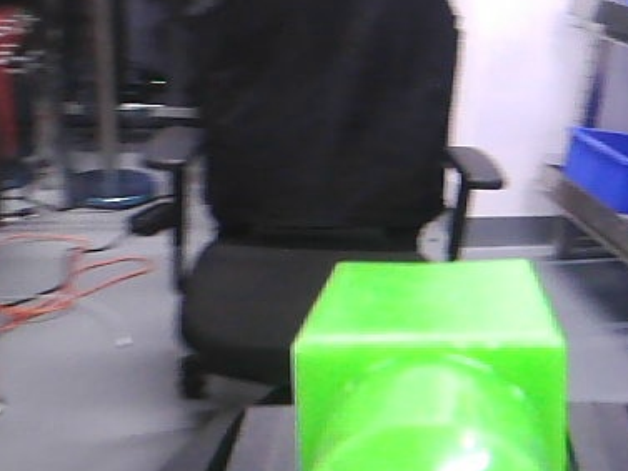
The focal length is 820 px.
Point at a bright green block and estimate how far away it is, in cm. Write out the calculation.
Location: (428, 345)
Edges: (297, 460), (568, 460)
Span in pixels = 568 - 297 = 271 px
Actual span ≈ 3.0 cm
Depth = focal length × actual span / span in pixels = 820 × 3.0 / 271 = 9.1 cm
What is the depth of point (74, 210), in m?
2.658
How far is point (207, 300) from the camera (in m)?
1.469
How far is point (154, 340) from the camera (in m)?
2.029
